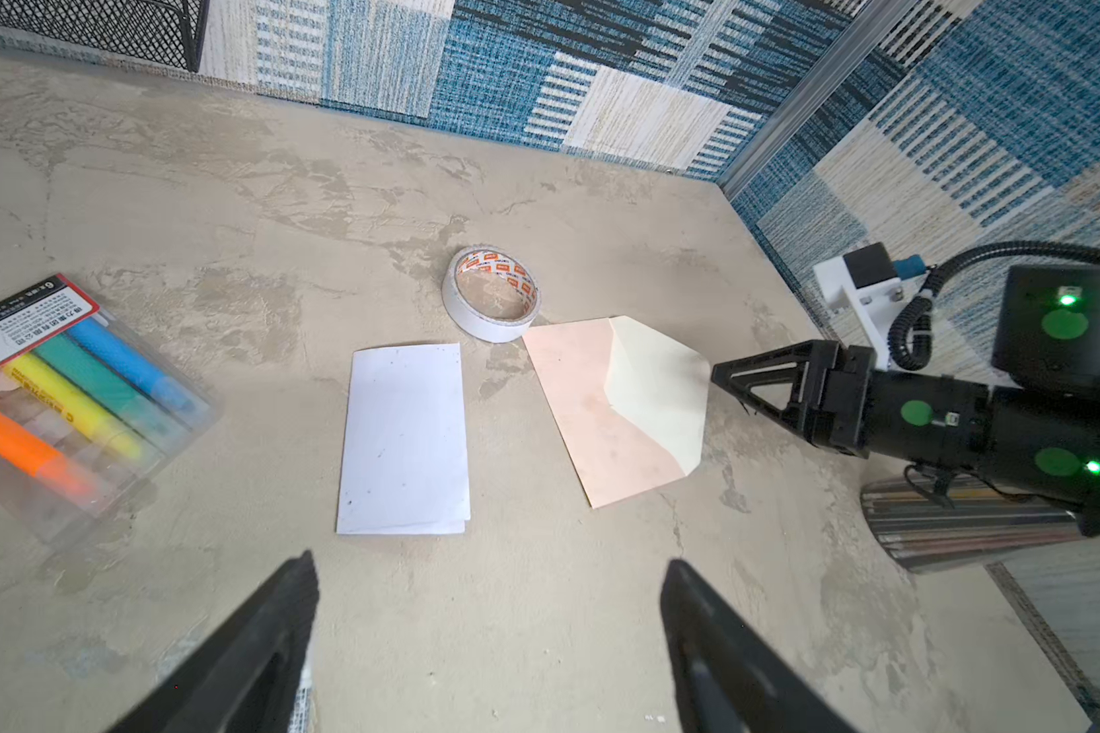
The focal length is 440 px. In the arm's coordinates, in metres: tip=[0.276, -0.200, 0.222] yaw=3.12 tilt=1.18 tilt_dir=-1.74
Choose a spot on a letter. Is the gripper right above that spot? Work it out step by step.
Letter: pixel (403, 440)
Where the gripper would land: (350, 672)
Offset right in the image ≈ 0.011 m
Offset up in the image ≈ 0.122 m
Image right, in the arm's axes = (cos(yaw), sin(yaw)) = (cos(3.12), sin(3.12)) = (-1.000, 0.022)
Image up, in the arm's axes = (-sin(yaw), cos(yaw)) = (-0.022, -1.000)
Move = offset right × image right + offset up × image up = 0.011 × (-1.000, 0.022) + 0.122 × (-0.022, -1.000) = (-0.014, -0.122) m
Target = tip + move = (0.276, -0.200) + (-0.014, -0.122) = (0.262, -0.322) m
Length of the move = √((-0.014)² + (-0.122)²) = 0.123 m
Lined up (within 0.02 m)? 0.123 ≥ 0.02, so no
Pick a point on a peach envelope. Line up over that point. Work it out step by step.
Peach envelope: pixel (603, 430)
Where the gripper would land: (350, 672)
Offset right in the image ≈ 0.188 m
Offset up in the image ≈ 0.166 m
Image right, in the arm's axes = (cos(yaw), sin(yaw)) = (cos(3.12), sin(3.12)) = (-1.000, 0.022)
Image up, in the arm's axes = (-sin(yaw), cos(yaw)) = (-0.022, -1.000)
Move = offset right × image right + offset up × image up = 0.188 × (-1.000, 0.022) + 0.166 × (-0.022, -1.000) = (-0.192, -0.162) m
Target = tip + move = (0.276, -0.200) + (-0.192, -0.162) = (0.084, -0.362) m
Length of the move = √((-0.192)² + (-0.162)²) = 0.251 m
Lined up already (within 0.02 m)? 0.251 ≥ 0.02, so no
